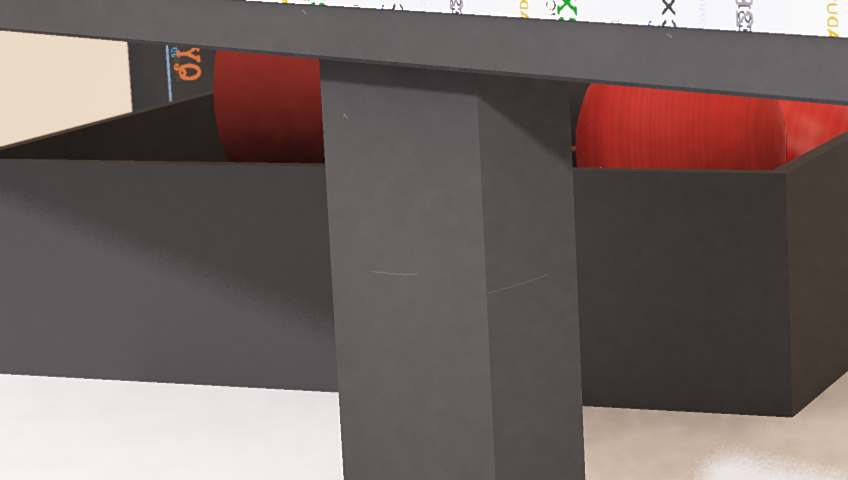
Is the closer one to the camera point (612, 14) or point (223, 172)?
point (612, 14)

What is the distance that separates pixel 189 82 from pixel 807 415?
464 millimetres

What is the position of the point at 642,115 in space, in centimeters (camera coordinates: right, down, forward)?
(7.7, -4.4, 93.1)

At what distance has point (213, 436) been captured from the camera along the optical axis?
0.813 meters

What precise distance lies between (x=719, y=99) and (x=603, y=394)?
0.153 m

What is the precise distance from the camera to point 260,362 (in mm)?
873

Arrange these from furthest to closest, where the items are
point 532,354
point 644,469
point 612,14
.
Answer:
point 644,469 > point 532,354 > point 612,14

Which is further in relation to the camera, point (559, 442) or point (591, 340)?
point (591, 340)

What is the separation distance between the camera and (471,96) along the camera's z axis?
1.775 ft

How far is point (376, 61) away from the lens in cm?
55.0

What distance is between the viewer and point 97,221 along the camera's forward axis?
0.889m

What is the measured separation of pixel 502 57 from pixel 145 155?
52.0cm

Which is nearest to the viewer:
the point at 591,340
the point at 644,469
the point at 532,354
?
the point at 532,354

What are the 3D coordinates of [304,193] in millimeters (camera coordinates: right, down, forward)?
(-39, -15, 854)

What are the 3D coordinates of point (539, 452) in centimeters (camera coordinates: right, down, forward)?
(2.5, 4.5, 56.1)

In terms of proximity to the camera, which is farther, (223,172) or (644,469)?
(223,172)

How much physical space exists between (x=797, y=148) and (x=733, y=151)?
6.6 cm

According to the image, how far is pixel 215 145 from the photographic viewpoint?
1.072 m

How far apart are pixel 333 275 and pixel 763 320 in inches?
9.53

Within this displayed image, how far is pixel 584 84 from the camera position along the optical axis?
1.115 metres

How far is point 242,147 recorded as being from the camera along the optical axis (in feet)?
3.105

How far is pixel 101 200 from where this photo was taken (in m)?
0.887

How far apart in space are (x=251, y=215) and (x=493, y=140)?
328 millimetres
